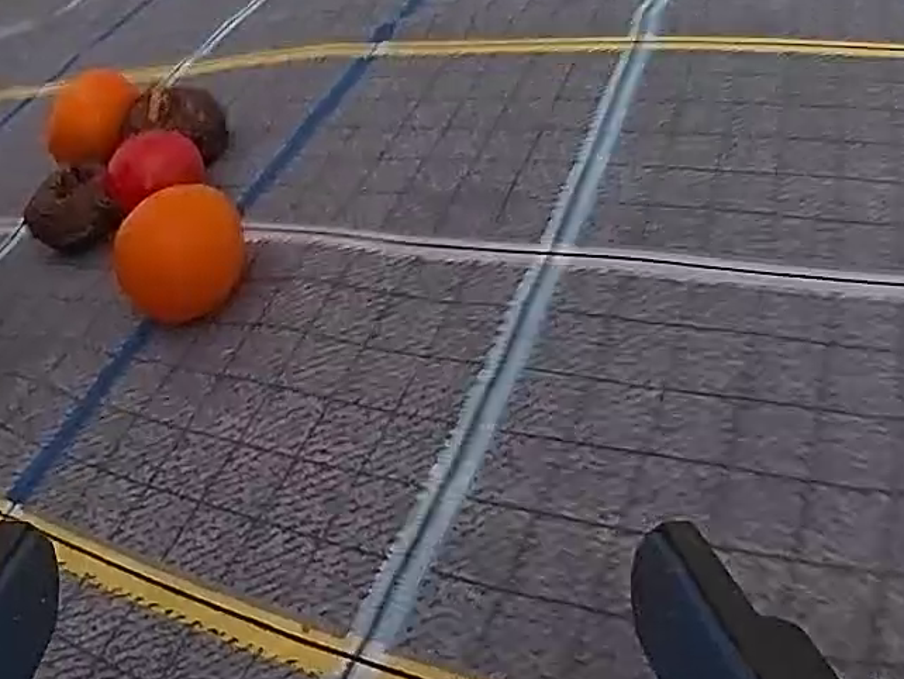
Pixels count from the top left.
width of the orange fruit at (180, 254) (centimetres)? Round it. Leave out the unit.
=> 4
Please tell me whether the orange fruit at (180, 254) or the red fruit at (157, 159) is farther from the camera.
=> red fruit
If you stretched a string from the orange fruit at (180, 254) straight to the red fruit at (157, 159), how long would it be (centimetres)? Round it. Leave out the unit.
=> 6
